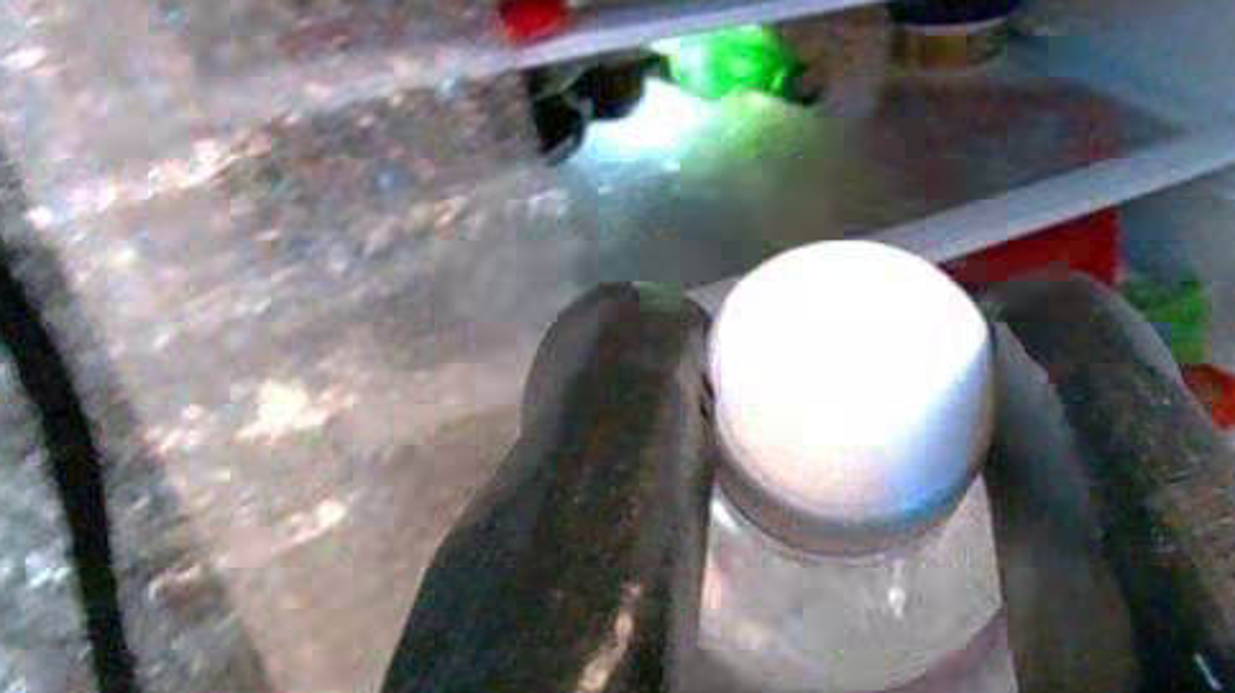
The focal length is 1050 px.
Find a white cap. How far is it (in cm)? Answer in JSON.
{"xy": [850, 351], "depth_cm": 9.0}
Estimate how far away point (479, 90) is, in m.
0.300
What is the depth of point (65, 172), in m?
0.242
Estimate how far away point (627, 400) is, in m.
0.077
